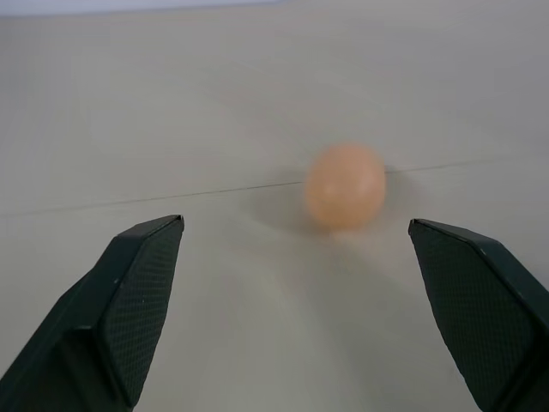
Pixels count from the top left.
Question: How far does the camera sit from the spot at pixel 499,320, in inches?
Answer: About 2.5 in.

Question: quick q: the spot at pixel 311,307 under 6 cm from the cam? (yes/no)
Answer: No.

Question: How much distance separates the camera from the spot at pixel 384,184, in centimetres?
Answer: 16.5 cm.

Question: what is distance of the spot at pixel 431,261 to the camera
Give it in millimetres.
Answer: Its depth is about 89 mm.

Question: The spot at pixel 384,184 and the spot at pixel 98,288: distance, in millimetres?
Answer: I'd say 137 mm.

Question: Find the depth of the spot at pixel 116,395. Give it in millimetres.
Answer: Close to 63 mm.

